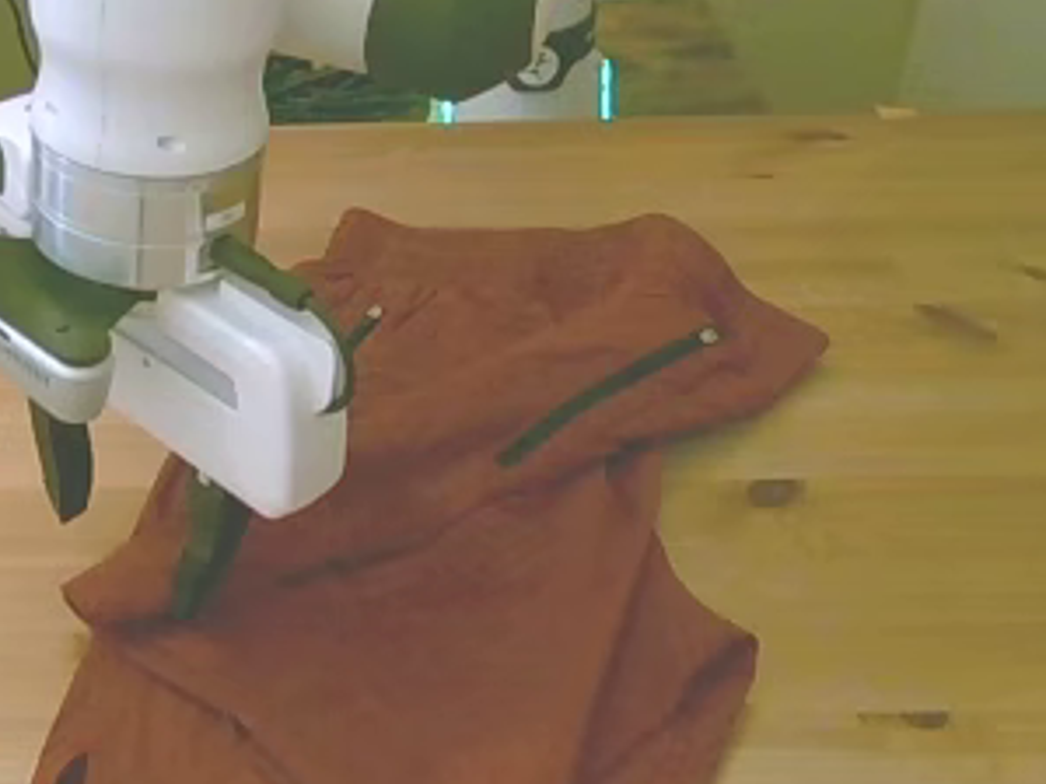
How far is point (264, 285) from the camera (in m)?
0.489
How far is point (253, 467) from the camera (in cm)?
50.5
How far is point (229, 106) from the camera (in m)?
0.478
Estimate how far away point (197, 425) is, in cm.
52.1
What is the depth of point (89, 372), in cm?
56.3
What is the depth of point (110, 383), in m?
0.554
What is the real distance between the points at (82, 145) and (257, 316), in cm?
8.7
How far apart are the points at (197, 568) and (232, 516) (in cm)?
2.8
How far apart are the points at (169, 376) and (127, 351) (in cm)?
2.4
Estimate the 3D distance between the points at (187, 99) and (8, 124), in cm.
10.2
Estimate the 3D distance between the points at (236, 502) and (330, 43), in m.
0.188
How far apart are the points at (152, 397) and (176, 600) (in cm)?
10.5
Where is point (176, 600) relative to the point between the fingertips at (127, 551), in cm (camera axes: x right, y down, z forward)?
2.6, 1.2, -3.8
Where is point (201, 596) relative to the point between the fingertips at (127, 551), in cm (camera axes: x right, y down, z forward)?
3.6, 1.2, -3.2
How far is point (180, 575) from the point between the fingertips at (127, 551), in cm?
5.4
